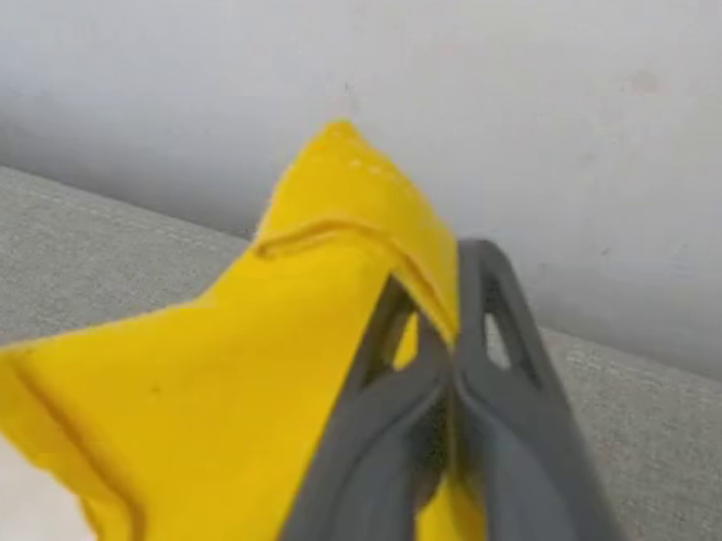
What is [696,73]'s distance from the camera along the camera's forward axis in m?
0.28

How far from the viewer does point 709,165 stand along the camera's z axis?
0.31 m

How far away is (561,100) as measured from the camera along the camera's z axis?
0.32 m

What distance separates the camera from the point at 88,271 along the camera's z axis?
0.961 feet

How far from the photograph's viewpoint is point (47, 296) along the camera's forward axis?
287 millimetres

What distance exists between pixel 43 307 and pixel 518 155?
0.20 metres

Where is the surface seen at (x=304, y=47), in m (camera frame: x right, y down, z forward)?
(-0.024, -0.099, 0.364)

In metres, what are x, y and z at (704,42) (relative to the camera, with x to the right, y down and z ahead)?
(0.119, -0.079, 0.268)

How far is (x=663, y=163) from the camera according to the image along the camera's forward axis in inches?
12.55

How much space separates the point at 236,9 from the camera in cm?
36.4

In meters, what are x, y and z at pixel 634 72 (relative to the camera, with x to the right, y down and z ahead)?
(0.101, -0.074, 0.291)

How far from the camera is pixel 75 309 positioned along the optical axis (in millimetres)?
280

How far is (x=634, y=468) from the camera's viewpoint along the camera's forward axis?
0.21 m
